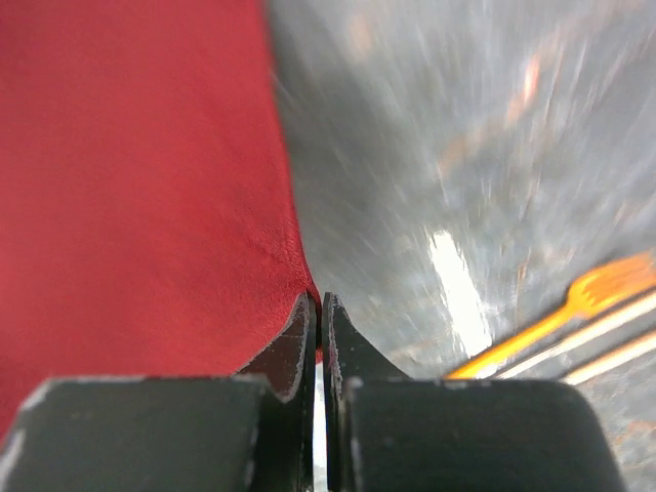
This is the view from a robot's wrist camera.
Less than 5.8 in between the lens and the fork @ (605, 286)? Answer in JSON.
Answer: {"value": false}
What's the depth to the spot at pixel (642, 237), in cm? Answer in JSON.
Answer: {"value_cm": 24.6}
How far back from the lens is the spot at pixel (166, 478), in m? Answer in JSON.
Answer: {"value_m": 0.029}
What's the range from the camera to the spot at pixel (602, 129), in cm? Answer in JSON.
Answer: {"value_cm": 24.7}
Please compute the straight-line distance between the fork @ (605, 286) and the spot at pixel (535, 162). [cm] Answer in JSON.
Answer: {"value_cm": 8.8}
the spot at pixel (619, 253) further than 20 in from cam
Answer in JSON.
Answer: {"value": false}
